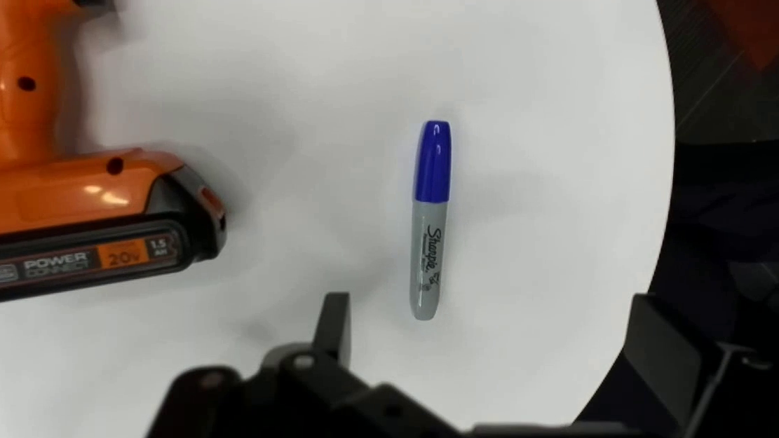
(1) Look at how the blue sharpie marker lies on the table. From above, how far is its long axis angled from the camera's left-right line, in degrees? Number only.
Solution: 88
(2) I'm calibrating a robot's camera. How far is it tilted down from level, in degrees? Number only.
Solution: 70
